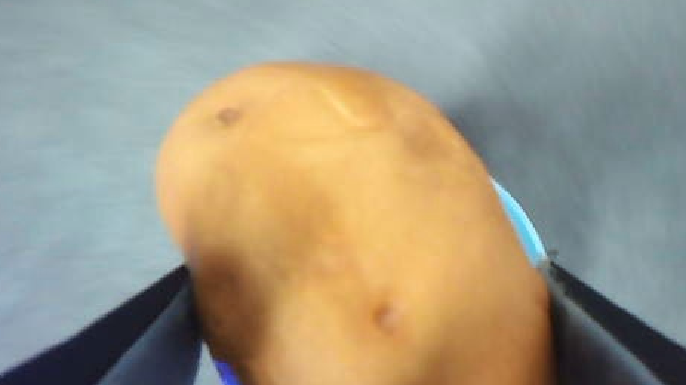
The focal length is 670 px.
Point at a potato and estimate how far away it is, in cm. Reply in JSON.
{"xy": [374, 301], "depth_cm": 9.0}
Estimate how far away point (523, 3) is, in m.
0.326
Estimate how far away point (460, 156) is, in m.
0.113
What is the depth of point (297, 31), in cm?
31.8
